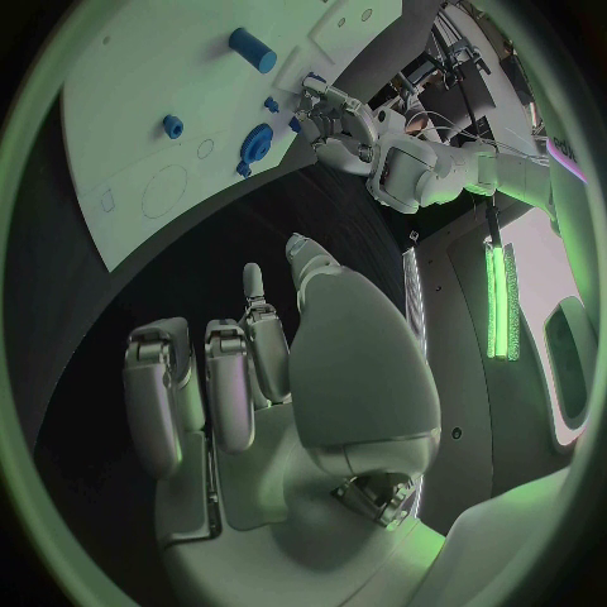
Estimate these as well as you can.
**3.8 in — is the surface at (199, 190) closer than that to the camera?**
Nope.

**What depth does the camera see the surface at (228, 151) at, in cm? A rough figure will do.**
Around 20 cm.

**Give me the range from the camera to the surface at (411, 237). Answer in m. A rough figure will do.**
Around 2.16 m.

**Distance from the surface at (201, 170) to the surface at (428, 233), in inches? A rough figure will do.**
Around 114 in.

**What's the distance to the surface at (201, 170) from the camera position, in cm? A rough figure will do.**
Around 18 cm.

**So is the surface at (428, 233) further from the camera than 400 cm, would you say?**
Nope.

